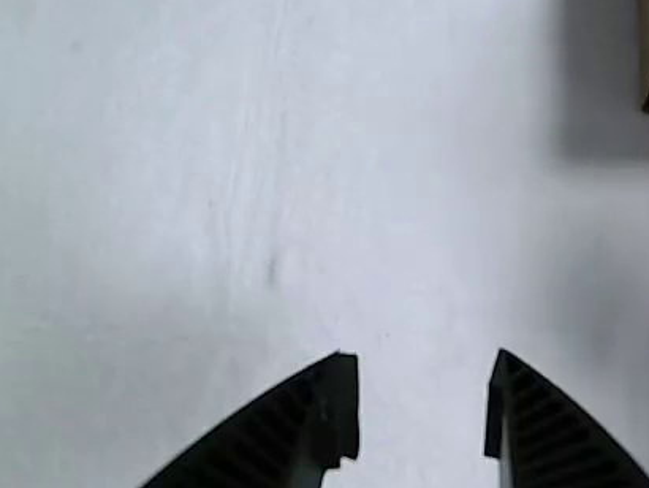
Q: Straight-line distance, pixel (x=518, y=187) to pixel (x=387, y=363), in cm? Reply in plain English.
A: Measured point to point, pixel (x=518, y=187) and pixel (x=387, y=363) are 7.9 cm apart.
Q: Is the gap between the camera and pixel (x=27, y=341) smaller than 10 cm?
A: no
Q: pixel (x=578, y=320) vs pixel (x=442, y=49), which is further away
Reply in plain English.
A: Of pixel (x=578, y=320) and pixel (x=442, y=49), the one farther from the camera is pixel (x=442, y=49).
Q: I want to know how far pixel (x=478, y=190) is from the camera. Use cm. Reply in plain English.
A: Seen from the camera, pixel (x=478, y=190) lies at a depth of 25.5 cm.
